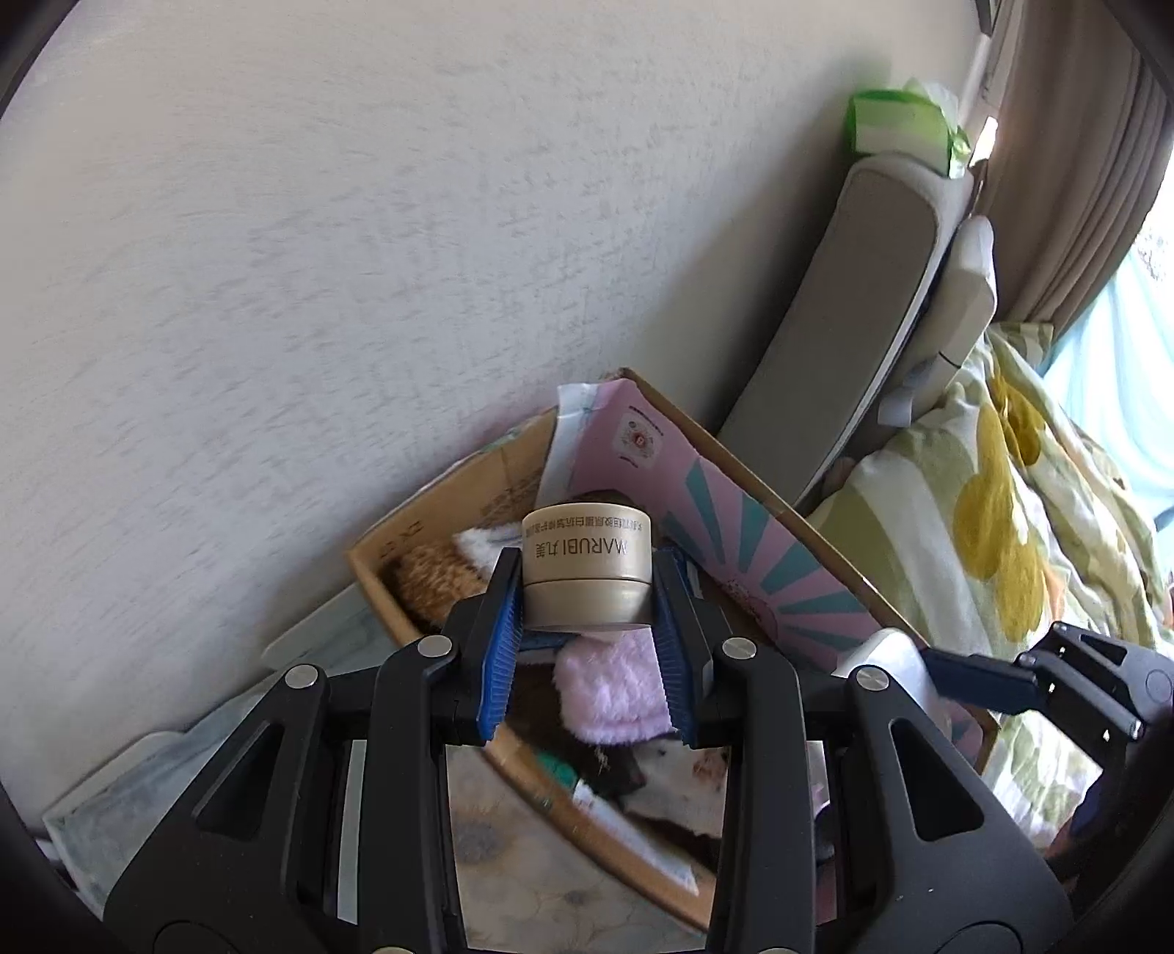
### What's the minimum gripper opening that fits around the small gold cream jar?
3.1 cm

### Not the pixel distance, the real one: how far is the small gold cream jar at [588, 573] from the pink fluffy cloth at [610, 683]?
10.8 cm

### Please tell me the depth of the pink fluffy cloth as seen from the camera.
18.6 cm

